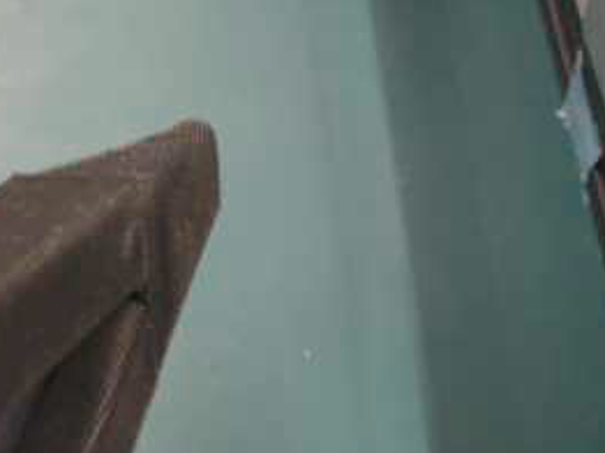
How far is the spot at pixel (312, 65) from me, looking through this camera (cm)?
Around 27.5cm.

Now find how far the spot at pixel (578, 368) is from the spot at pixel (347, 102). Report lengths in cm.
Around 6.8cm.

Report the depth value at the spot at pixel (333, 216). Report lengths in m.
Around 0.251m.

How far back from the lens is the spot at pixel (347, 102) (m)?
Around 0.268m.

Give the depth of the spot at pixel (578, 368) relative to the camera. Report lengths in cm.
Around 23.1cm.

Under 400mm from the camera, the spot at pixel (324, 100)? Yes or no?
Yes.

